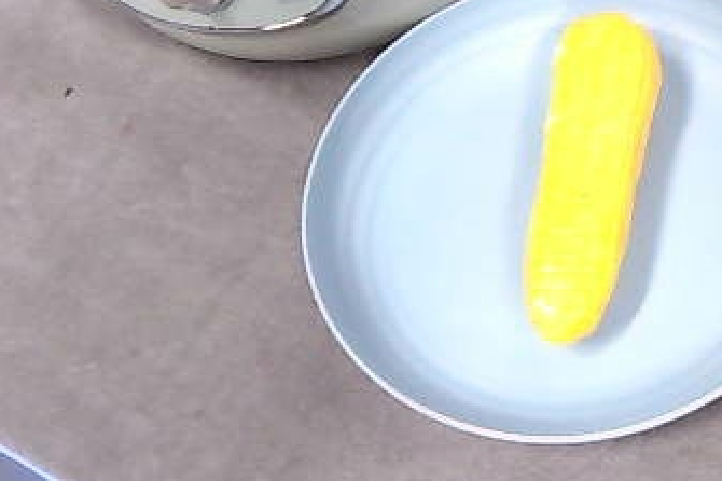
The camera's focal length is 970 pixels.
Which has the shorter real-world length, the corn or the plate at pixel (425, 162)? The corn
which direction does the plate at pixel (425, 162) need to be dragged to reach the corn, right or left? Right
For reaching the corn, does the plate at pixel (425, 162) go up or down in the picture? Up
